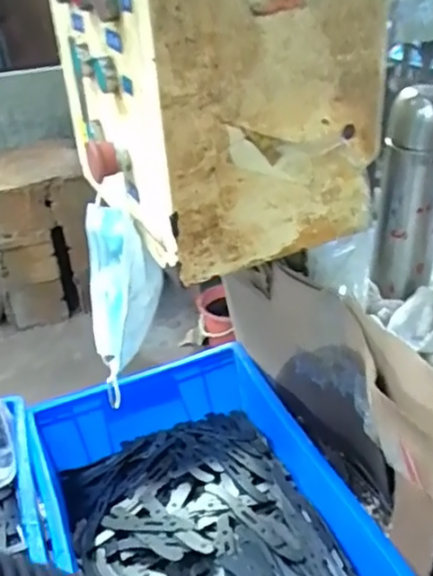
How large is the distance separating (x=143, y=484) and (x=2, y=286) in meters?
1.586

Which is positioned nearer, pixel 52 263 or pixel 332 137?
pixel 332 137

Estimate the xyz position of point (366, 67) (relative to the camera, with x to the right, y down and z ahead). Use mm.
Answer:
(122, -179, 497)

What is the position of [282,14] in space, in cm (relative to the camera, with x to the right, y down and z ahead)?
(4.8, -19.8, 44.2)

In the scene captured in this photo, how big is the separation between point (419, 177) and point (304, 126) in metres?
0.185

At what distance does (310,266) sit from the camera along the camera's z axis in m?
0.737

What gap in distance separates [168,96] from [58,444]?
22.18 inches

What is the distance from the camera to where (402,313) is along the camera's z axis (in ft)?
1.933

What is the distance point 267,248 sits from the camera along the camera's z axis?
21.11 inches

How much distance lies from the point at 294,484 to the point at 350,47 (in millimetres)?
498

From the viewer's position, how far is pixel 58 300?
2.242 metres

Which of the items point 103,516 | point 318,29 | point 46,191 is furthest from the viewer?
point 46,191

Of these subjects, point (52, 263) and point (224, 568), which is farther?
point (52, 263)

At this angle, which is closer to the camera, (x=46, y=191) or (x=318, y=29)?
(x=318, y=29)

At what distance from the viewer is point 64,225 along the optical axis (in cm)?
212.4

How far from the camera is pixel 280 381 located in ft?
2.615

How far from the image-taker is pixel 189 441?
0.851 metres

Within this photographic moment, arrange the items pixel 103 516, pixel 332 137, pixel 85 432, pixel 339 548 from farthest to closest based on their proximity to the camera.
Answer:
pixel 85 432 > pixel 103 516 > pixel 339 548 > pixel 332 137

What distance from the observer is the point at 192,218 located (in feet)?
1.593

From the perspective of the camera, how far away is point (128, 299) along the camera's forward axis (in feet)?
1.856

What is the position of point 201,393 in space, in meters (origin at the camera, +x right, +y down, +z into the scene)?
(-0.020, 0.148, 0.876)

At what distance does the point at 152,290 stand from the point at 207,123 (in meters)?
0.177

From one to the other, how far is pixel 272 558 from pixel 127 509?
0.200 m
